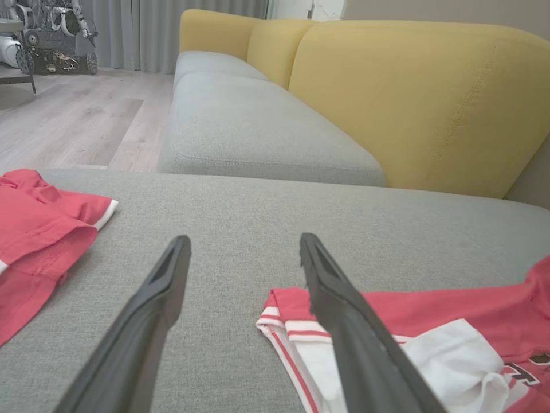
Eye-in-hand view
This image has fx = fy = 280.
How much farther away does the spot at [377, 159] sit than the spot at [250, 154]?
A: 123 millimetres
B: 216 millimetres
B
Is the spot at [13, 87] farther from the camera than the spot at [409, 106], or is it the other way around?
A: the spot at [409, 106]
B: the spot at [13, 87]
B
Now find how far the spot at [377, 159] is from the spot at [250, 154].
A: 791 millimetres
B: 414 millimetres
B
Find the real distance, not the image one, between the spot at [177, 28] and the spot at [61, 89].
A: 850 millimetres
B: 1694 millimetres
B
Please determine how far apart the spot at [13, 87] and the spot at [55, 225] are.
A: 893 millimetres
B: 1539 millimetres
C: 519 millimetres
D: 2651 millimetres
D
